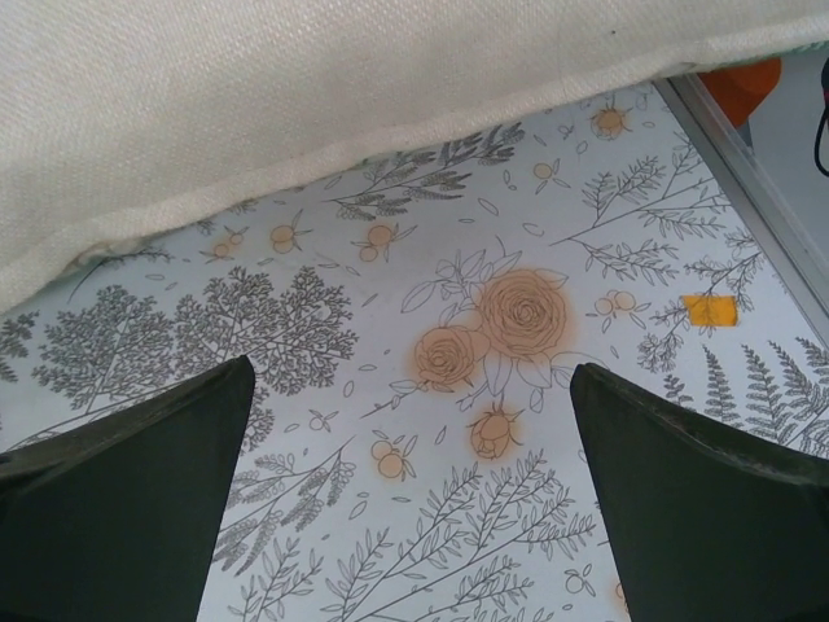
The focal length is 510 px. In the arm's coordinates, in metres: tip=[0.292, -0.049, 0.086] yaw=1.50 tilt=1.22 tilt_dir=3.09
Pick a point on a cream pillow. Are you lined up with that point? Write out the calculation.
Cream pillow: pixel (153, 113)
Spot straight below the gripper: (419, 414)
Offset right in the image: about -0.080 m
Offset up in the image: about 0.076 m
Image right, in the arm's axes = (cos(yaw), sin(yaw)) = (cos(1.50), sin(1.50)) = (0.071, 0.997)
Image up, in the arm's axes = (-sin(yaw), cos(yaw)) = (-0.997, 0.071)
Move = offset right * image right + offset up * image up = -0.080 * (0.071, 0.997) + 0.076 * (-0.997, 0.071) = (-0.081, -0.074) m
Target = tip + move = (0.292, -0.049) + (-0.081, -0.074) = (0.211, -0.123) m
Length of the move = sqrt((-0.081)^2 + (-0.074)^2) = 0.110 m
Lined up (within 0.02 m)? 0.110 >= 0.02, so no
